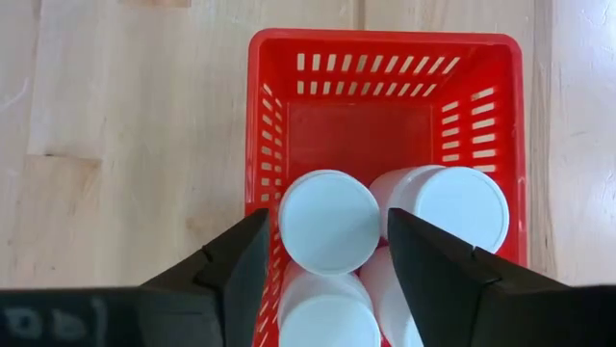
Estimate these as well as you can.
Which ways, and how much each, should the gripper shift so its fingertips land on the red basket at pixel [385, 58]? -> right by 2 cm, up by 5 cm, forward by 5 cm
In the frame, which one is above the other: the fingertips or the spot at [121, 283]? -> the fingertips
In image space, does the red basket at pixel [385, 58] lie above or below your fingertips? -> above
